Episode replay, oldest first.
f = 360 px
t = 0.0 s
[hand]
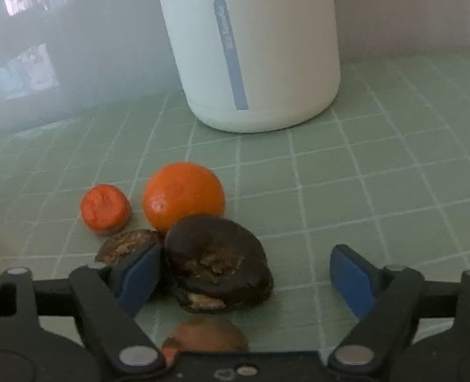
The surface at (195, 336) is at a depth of 0.12 m.
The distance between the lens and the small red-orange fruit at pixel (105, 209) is 0.21 m.
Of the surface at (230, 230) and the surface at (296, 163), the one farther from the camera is the surface at (296, 163).
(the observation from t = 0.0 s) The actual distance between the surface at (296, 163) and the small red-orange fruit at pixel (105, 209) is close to 0.12 m.
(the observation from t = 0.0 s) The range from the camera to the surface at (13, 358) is 0.05 m.
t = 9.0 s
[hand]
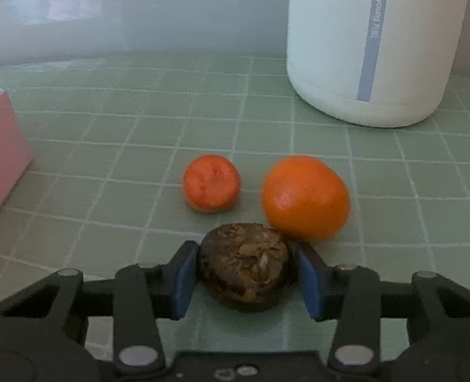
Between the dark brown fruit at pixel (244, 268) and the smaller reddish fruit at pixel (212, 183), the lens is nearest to the dark brown fruit.
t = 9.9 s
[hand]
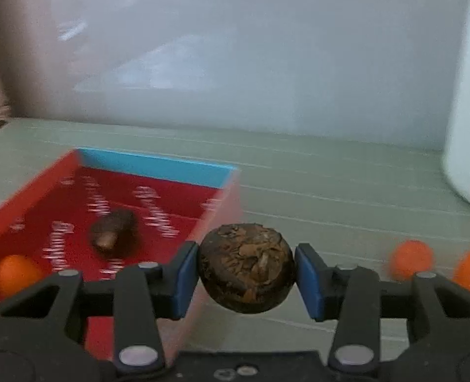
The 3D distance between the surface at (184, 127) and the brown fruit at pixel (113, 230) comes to 0.27 m.
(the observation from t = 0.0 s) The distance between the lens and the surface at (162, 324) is 0.16 m.
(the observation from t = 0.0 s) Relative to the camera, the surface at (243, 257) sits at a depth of 0.15 m.
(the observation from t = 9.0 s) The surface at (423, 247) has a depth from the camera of 0.17 m.
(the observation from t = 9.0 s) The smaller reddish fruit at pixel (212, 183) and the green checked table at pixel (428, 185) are 0.13 m apart.
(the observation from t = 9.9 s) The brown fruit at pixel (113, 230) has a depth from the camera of 0.26 m.
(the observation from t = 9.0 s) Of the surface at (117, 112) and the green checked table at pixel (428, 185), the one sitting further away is the surface at (117, 112).
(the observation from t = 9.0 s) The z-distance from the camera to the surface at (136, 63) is 0.33 m.
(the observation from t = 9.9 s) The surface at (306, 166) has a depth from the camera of 0.37 m.
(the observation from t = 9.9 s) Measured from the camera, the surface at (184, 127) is 0.51 m away.
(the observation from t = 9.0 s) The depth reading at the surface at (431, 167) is 0.21 m.
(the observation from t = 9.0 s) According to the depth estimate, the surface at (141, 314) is 0.07 m from the camera.
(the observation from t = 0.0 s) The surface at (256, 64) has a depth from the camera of 0.23 m.
